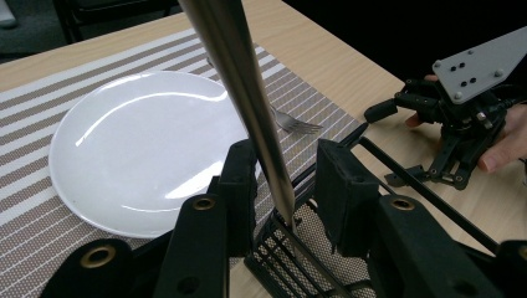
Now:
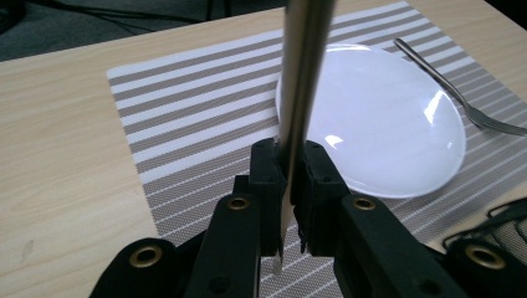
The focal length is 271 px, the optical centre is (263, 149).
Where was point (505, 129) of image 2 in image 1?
[306, 130]
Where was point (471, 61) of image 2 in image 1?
[282, 67]
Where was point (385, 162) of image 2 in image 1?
[187, 192]
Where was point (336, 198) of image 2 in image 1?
on the gripper
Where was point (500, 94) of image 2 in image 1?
[306, 95]
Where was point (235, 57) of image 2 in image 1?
[12, 110]
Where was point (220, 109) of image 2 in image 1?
out of view
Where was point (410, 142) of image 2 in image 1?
[215, 163]
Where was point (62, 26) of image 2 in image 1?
out of view
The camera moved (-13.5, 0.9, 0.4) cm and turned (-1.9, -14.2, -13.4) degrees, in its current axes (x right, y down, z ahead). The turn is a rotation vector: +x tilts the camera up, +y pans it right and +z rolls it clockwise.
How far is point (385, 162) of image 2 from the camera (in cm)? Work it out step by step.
In image 1: (187, 192)
Lens distortion: small
Without the rotation = (187, 192) rotated by (1.9, 14.2, 13.4) degrees = (249, 171)
Shift in x = 249 - 385 = -136 px
Pixels from centre = 249 - 263 = -14 px
Depth = (focal length * move right - pixels from centre * move ahead) / shift = (271 * (-13.5) - (-14) * 0.4) / (-136) = (-3658.5 - (-5.6)) / (-136) = -3652.9 / (-136) = 26.9 cm
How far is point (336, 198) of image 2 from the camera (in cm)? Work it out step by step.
In image 1: it moves with the camera, so can't triangulate
Depth ≈ 7.9 cm
